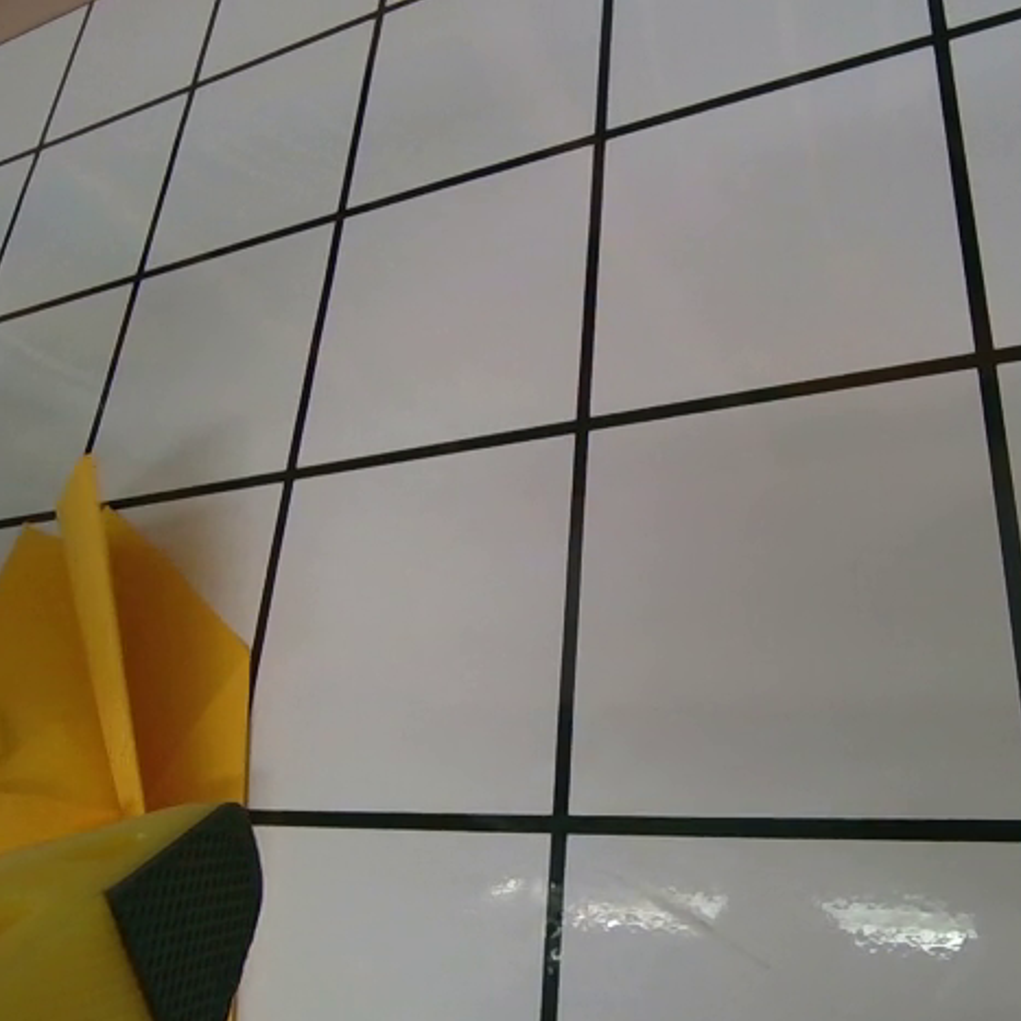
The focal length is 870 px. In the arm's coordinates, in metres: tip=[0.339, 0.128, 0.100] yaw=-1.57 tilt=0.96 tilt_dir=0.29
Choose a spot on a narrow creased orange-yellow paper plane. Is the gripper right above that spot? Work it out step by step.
Narrow creased orange-yellow paper plane: pixel (92, 709)
Where the gripper would land: (826, 881)
Gap right in the picture ~ -0.213 m
Gap up in the picture ~ 0.053 m
Picture right, in the arm's axes = (cos(yaw), sin(yaw)) = (cos(-1.57), sin(-1.57)) = (0.001, -1.000)
Picture up, in the arm's axes = (-sin(yaw), cos(yaw)) = (1.000, 0.001)
Move = gap right * picture right + gap up * picture up = -0.213 * (0.001, -1.000) + 0.053 * (1.000, 0.001) = (0.053, 0.213) m
New position = tip + move = (0.339, 0.128) + (0.053, 0.213) = (0.392, 0.341) m
Distance to move = sqrt(0.053**2 + 0.213**2) = 0.219 m
Lined up (within 0.02 m)? 0.219 >= 0.02, so no
